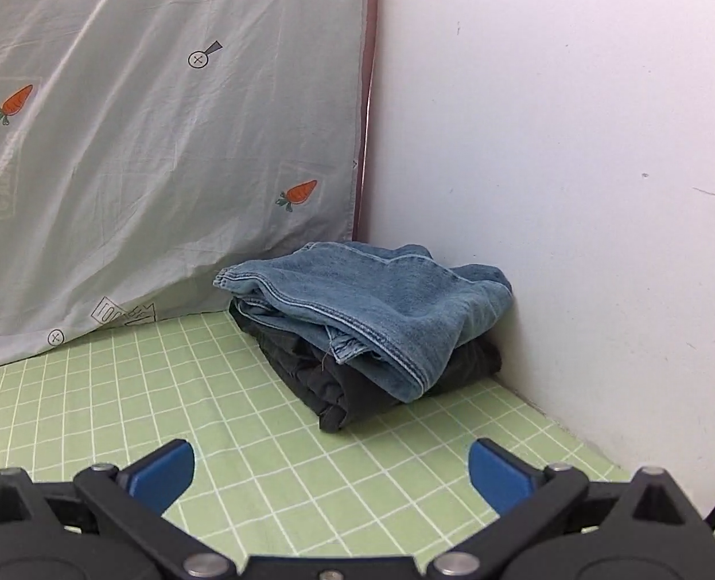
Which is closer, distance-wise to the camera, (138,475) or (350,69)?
(138,475)

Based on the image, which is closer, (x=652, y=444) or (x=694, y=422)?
(x=694, y=422)

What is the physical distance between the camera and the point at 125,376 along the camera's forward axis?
491 mm

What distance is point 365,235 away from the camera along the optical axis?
75.1 cm

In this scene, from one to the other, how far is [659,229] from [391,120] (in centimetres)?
43.7

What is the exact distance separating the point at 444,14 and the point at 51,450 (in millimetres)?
718

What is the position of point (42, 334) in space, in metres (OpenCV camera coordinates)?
(-0.482, 0.056, 0.526)

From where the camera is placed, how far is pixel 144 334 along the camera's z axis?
23.44 inches

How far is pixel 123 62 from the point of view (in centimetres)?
46.9

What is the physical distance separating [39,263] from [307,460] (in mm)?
493

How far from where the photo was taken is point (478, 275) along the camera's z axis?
506 millimetres

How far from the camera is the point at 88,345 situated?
554 mm

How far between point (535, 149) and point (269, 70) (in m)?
0.376

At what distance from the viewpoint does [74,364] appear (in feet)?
1.656

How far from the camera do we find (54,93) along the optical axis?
43.7 centimetres

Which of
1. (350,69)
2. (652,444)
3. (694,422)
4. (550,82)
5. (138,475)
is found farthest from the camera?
(350,69)

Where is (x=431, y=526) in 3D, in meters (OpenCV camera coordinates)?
(0.065, 0.195, 0.313)

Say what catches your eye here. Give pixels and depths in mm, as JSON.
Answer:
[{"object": "white wall", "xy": [585, 168], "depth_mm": 375}, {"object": "dark garment", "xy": [326, 392], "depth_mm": 425}]
